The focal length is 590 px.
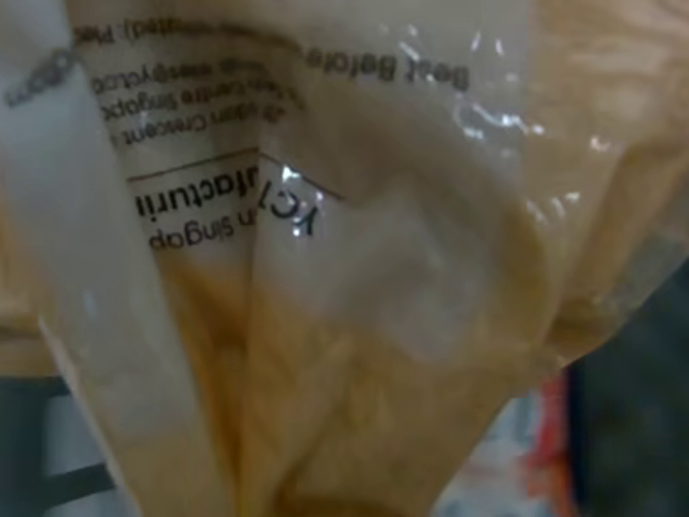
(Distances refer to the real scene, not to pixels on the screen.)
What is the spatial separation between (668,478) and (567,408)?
0.06 m

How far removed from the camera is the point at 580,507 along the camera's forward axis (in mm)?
307

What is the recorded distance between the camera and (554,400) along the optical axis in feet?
0.97

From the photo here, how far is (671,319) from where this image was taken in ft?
0.99

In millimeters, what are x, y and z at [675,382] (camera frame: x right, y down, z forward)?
(163, 61, 299)

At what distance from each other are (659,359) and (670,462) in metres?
0.05

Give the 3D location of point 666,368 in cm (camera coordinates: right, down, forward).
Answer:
(16.0, 5.5, 30.2)

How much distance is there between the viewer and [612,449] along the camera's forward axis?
0.31 m

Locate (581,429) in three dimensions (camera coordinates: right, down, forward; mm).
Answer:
(123, 89, 313)

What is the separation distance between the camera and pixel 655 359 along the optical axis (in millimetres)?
304

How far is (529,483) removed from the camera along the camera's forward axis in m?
0.28

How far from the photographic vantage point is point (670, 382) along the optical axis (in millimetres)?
300

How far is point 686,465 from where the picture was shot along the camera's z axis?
294 mm

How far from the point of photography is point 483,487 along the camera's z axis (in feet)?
0.94
